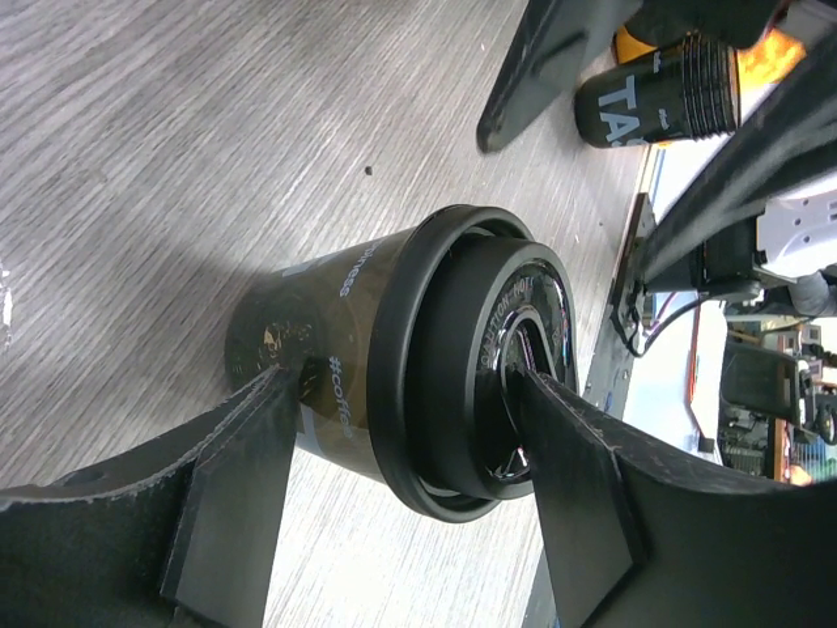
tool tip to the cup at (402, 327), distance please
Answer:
About 3.9 cm.
